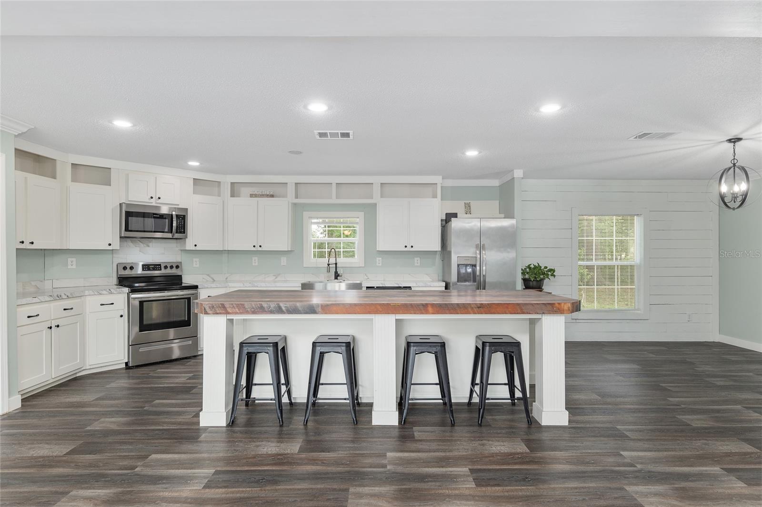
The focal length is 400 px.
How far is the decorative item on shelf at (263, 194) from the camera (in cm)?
587.0
